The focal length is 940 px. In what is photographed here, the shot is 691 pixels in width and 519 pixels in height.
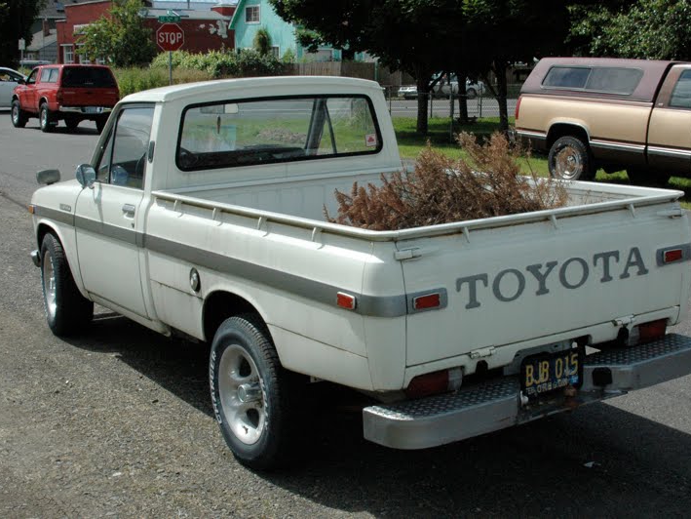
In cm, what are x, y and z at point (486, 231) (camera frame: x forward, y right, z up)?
(402, 61, 12)

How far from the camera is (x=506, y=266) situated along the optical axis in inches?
158

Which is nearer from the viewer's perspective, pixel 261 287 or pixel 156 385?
pixel 261 287

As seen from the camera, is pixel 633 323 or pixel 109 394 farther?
pixel 109 394

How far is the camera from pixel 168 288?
17.1ft

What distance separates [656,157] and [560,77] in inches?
91.9

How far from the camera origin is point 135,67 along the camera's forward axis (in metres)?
42.2

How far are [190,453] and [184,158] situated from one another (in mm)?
1795

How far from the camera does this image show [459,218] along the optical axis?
15.3ft

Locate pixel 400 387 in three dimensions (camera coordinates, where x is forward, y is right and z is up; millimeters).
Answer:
(3803, 221, -519)

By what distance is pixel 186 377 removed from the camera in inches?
239

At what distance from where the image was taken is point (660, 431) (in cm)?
504

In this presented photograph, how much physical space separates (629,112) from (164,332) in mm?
9976

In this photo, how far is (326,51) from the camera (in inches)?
2295

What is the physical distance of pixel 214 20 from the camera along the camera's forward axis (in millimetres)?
66011

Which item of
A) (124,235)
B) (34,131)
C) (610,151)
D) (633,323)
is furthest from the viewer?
(34,131)

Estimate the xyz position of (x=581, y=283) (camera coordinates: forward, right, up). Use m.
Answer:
(4.27, 1.07, -0.11)

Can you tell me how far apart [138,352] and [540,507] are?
134 inches

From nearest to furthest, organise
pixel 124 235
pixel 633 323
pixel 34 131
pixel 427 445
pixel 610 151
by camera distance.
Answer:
pixel 427 445 < pixel 633 323 < pixel 124 235 < pixel 610 151 < pixel 34 131

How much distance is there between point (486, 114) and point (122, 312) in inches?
1218

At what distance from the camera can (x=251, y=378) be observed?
4.59m

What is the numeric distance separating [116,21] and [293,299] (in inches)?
1967
